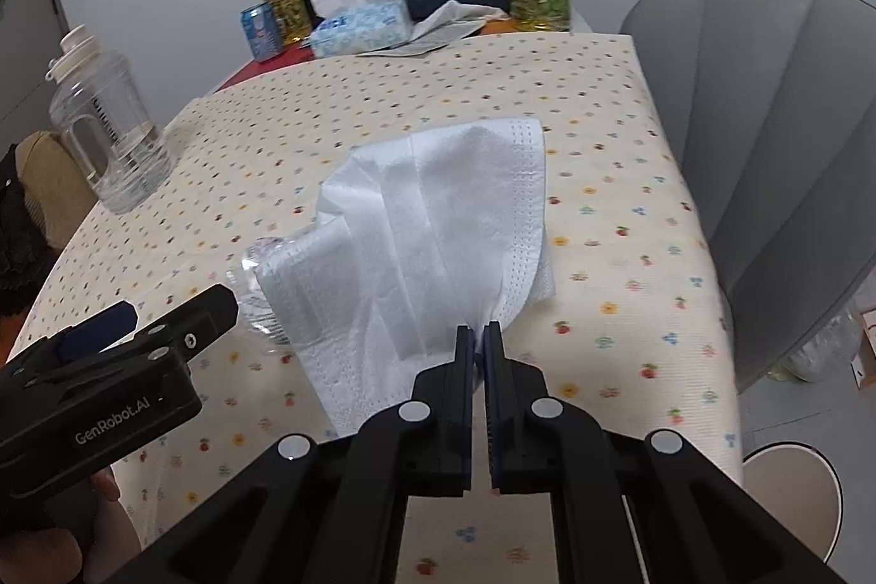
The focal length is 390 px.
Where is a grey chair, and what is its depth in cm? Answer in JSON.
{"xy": [802, 155], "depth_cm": 33.5}
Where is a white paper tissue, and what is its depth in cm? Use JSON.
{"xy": [435, 237], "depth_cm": 12.0}
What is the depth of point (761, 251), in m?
0.418
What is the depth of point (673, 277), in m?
0.189
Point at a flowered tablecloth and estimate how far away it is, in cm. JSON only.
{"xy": [600, 193], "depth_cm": 23.9}
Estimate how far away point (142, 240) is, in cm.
27.7
